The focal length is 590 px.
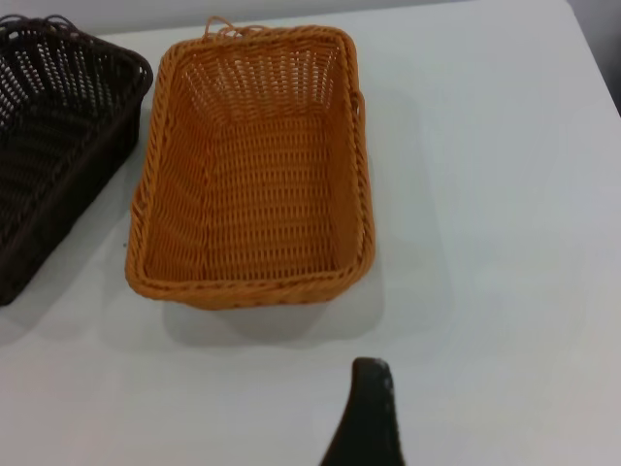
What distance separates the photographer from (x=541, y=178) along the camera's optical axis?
57.8 centimetres

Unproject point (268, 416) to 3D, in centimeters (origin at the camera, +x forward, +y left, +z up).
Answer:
(48.0, 3.0, -14.5)

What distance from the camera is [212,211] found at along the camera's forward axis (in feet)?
1.95

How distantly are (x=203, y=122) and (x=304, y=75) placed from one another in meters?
0.12

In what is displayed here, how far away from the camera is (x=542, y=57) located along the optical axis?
2.193 ft

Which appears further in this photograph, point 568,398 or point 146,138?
point 146,138

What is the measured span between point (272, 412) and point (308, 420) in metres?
0.03

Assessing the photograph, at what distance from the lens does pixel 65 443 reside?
0.49m

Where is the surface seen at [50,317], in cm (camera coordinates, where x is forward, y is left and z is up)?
(55.1, 23.6, -7.4)

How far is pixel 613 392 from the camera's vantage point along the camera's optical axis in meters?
0.46

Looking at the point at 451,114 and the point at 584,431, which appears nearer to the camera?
the point at 584,431

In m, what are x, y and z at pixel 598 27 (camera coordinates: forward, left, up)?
(0.795, -0.391, 0.282)

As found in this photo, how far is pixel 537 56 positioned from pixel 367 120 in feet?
0.69

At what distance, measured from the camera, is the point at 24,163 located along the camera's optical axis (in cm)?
65.9

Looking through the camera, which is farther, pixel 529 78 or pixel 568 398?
pixel 529 78

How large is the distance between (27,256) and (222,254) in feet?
0.59

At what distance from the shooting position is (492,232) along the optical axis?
0.55 metres

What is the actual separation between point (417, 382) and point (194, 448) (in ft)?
0.61

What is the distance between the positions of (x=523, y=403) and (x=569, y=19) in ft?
1.55

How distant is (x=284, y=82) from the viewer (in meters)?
0.64

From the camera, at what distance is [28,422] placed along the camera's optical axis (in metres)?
0.50
